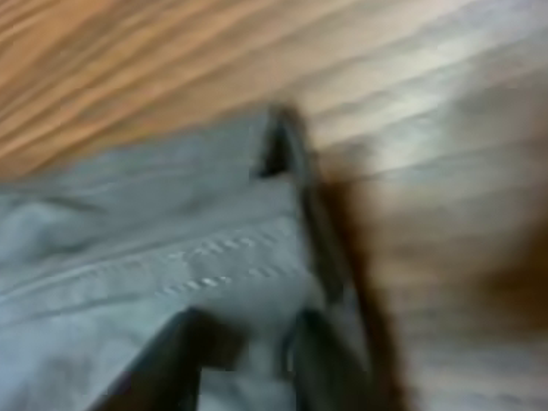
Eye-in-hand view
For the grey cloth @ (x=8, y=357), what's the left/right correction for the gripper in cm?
Left by 8.1 centimetres.
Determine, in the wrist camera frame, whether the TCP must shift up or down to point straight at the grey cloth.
Down.
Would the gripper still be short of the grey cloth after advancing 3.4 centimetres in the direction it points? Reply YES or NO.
YES.
